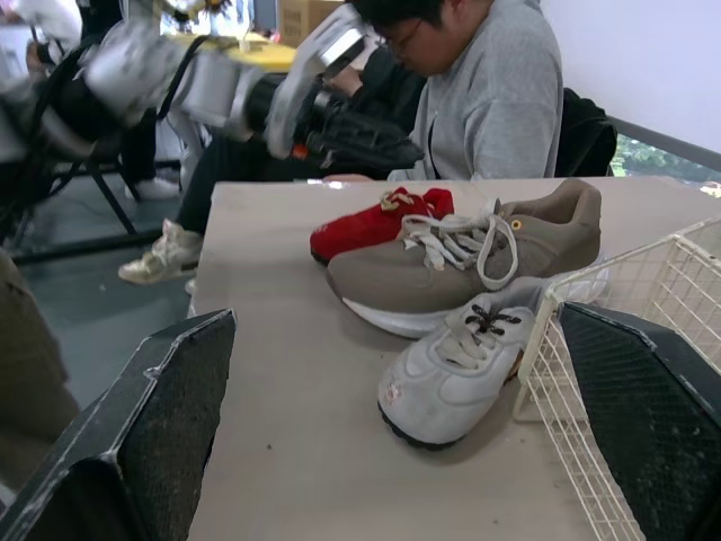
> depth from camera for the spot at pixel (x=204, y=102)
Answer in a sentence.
From the viewpoint of this photo, the spot at pixel (x=204, y=102) is 357 mm away.
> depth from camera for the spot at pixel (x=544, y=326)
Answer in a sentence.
From the viewpoint of this photo, the spot at pixel (x=544, y=326) is 253 mm away.
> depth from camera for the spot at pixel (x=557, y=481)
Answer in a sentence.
From the viewpoint of this photo, the spot at pixel (x=557, y=481) is 251 mm away.
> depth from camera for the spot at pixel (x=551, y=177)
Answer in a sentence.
From the viewpoint of this photo, the spot at pixel (x=551, y=177) is 764 mm away.
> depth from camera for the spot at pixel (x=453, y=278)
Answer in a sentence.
From the viewpoint of this photo, the spot at pixel (x=453, y=278) is 330 mm away.
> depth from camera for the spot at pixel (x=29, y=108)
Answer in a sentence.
From the viewpoint of this photo, the spot at pixel (x=29, y=108) is 329 mm away.
